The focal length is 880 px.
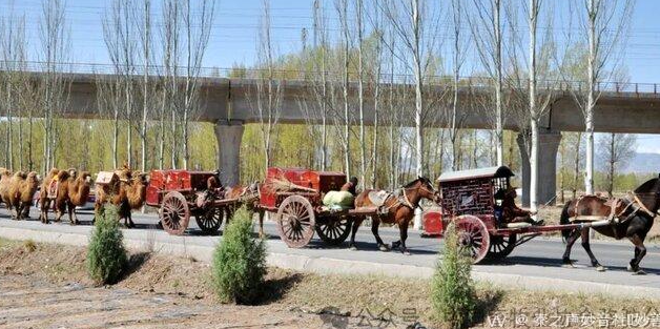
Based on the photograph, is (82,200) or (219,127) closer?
(82,200)

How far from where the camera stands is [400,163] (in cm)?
5201

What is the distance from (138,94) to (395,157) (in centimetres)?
1353

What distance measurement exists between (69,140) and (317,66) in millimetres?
34978

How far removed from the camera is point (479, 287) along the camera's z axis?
12833 mm

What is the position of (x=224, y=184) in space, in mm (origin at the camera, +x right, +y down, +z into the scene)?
(-5411, 1023, 44812)

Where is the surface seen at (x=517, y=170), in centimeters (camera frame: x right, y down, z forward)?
(1505, 50, 7057)

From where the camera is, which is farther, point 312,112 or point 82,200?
point 312,112

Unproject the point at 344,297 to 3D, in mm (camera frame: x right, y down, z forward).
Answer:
(225, 2120, 13947)

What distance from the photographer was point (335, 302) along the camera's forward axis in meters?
13.9

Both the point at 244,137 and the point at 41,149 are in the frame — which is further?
the point at 41,149

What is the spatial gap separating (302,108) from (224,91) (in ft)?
13.9

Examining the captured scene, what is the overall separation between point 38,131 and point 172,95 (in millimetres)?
37426

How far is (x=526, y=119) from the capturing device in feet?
131

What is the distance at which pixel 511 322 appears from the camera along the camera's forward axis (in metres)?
11.7

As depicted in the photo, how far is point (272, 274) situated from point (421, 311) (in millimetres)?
3856

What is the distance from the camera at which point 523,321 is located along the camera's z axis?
1163 centimetres

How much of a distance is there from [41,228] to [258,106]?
22.9 m

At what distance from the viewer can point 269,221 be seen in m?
31.4

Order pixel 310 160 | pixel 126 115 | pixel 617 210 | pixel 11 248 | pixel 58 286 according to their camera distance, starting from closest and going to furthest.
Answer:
pixel 617 210 → pixel 58 286 → pixel 11 248 → pixel 126 115 → pixel 310 160

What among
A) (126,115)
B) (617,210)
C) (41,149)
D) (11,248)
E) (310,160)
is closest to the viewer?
(617,210)

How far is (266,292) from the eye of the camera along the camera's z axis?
15.2 m

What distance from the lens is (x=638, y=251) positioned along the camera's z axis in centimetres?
1408
